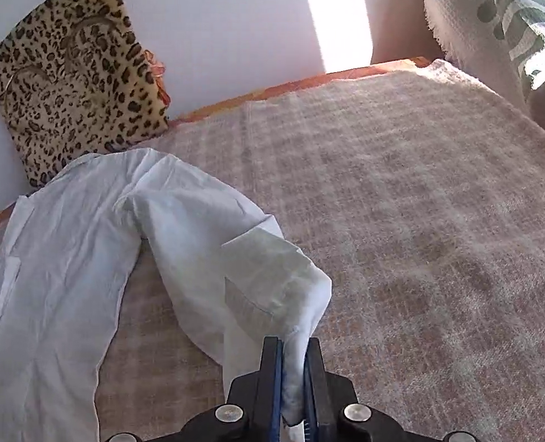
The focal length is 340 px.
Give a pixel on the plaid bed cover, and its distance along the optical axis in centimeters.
(x=475, y=260), 22.8 cm

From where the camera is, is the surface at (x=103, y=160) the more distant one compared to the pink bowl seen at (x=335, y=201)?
no pink bowl in view

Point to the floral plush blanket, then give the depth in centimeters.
not in frame

